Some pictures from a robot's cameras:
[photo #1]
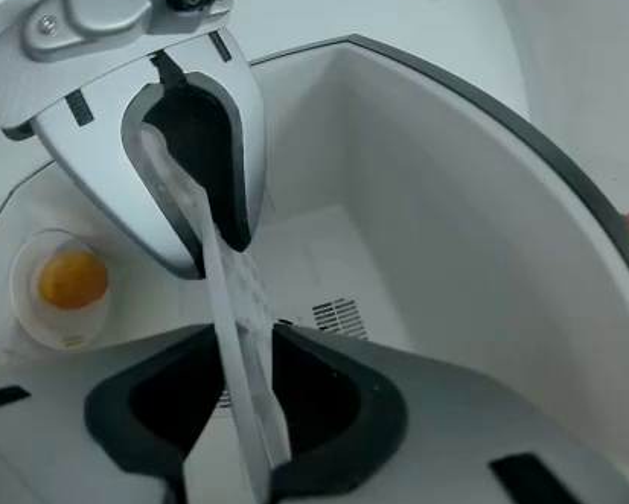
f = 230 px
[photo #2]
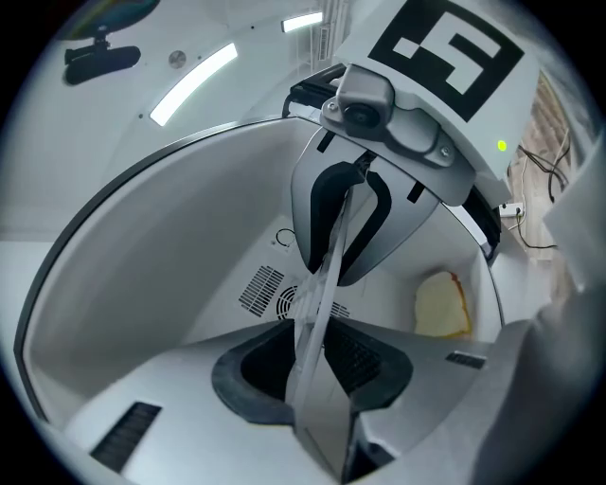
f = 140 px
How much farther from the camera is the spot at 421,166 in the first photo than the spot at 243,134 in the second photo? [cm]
3.4 centimetres
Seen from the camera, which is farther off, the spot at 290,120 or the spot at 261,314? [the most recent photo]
The spot at 261,314
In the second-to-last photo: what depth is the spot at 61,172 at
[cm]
14.2 centimetres
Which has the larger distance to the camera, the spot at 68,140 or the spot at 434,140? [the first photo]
The spot at 434,140
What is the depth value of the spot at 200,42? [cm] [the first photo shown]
6.4 centimetres
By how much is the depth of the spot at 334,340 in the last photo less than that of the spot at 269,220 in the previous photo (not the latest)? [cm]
23.9 centimetres
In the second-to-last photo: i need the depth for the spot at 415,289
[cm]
20.8 centimetres
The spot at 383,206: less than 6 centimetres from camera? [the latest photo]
No
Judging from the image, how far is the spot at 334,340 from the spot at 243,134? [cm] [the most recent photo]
18.0 centimetres
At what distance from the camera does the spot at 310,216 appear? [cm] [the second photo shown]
12.1 centimetres
